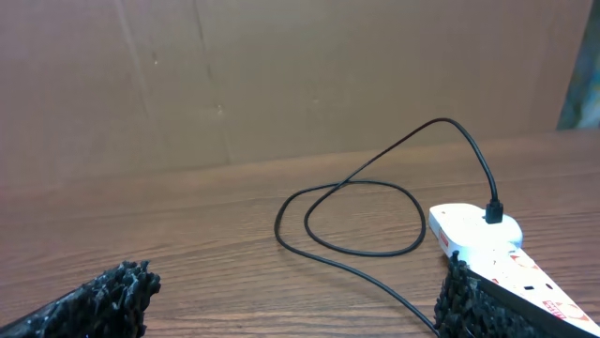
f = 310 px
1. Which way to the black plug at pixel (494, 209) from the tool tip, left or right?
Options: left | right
right
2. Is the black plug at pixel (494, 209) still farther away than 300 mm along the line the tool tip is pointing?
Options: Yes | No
No
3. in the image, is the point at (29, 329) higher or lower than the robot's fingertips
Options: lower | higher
lower
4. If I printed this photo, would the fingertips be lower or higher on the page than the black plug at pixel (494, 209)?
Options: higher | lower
lower
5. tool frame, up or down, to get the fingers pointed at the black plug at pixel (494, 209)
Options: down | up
down
